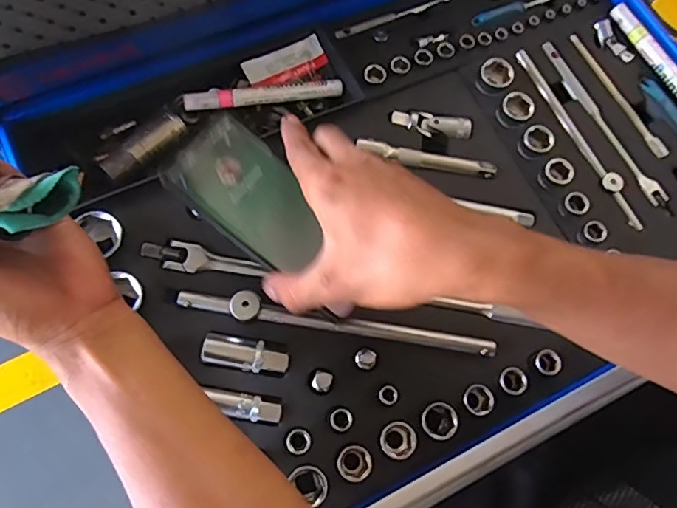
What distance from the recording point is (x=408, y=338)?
40.3 cm

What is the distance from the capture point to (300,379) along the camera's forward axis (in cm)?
38.8

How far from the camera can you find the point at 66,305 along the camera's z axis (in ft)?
1.003

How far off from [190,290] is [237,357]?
6.3cm

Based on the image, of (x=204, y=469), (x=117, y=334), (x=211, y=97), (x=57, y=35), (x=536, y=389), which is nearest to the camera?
(x=204, y=469)

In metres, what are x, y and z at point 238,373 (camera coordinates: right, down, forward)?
(-0.074, 0.089, 0.383)

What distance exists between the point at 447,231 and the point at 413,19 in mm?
299

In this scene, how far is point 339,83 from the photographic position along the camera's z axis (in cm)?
46.3

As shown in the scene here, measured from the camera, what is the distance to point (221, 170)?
0.360 metres

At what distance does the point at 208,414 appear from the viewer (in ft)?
1.012

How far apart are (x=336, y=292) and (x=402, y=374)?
0.384 ft

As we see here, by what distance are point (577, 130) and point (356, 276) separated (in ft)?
0.978

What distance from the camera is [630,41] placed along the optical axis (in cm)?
51.9

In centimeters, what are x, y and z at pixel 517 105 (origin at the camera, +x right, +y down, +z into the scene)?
(16.0, -13.3, 47.9)

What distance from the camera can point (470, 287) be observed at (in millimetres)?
283

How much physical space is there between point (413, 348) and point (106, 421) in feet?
0.720

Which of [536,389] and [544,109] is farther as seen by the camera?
[544,109]

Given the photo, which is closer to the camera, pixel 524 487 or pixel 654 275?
pixel 654 275

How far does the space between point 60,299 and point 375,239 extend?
191 millimetres

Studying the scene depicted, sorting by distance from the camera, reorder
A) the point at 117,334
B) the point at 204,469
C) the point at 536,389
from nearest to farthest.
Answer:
the point at 204,469 → the point at 117,334 → the point at 536,389

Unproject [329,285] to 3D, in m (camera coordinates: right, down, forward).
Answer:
(-0.006, 0.019, 0.310)

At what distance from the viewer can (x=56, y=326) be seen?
0.985 feet

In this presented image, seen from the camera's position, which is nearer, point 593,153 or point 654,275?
point 654,275
